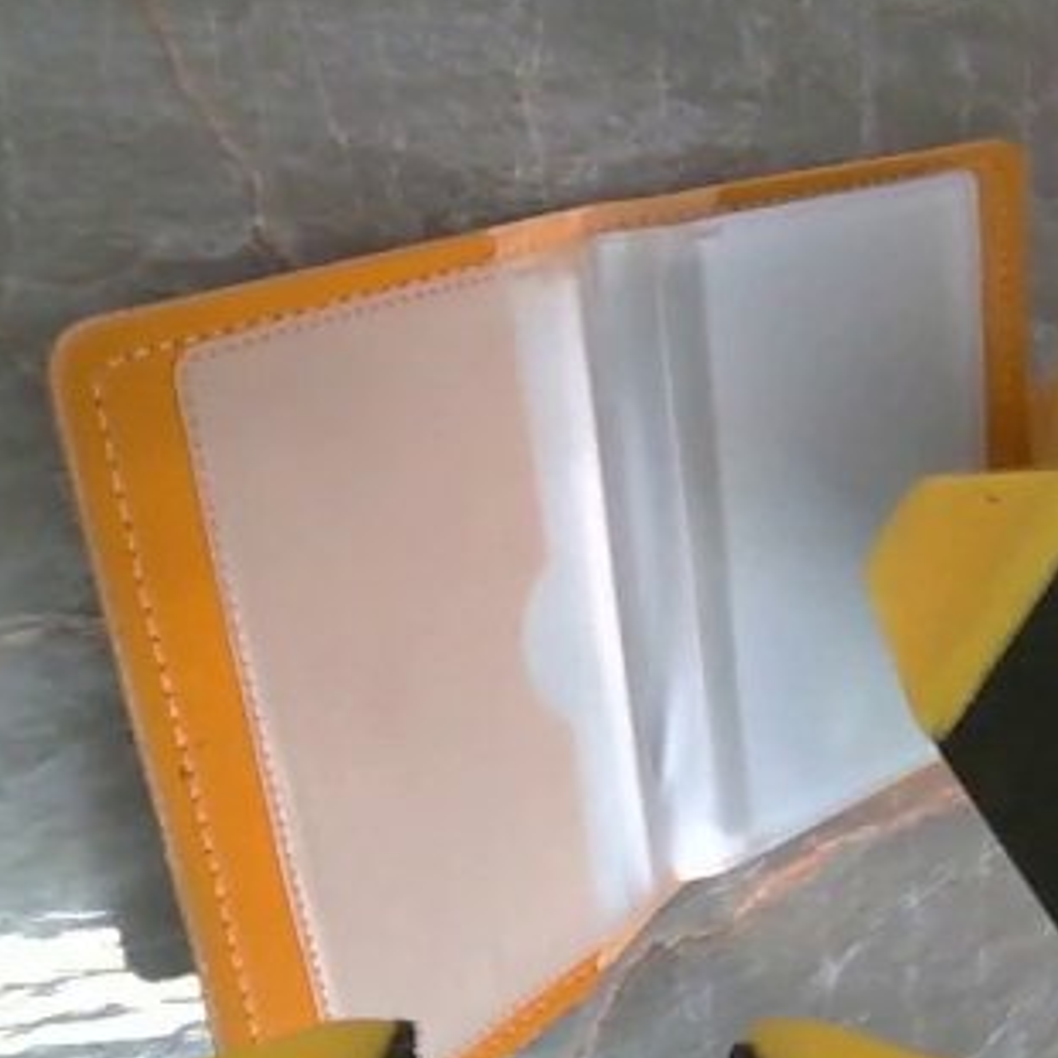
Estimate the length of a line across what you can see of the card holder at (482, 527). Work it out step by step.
Real size ~ 9.9 cm
Edges: (524, 225), (674, 888)
Apparent size = sqrt((674 - 524)**2 + (888 - 225)**2) = 680 px
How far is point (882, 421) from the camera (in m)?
0.201
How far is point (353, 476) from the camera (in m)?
0.161
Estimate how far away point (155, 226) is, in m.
0.149
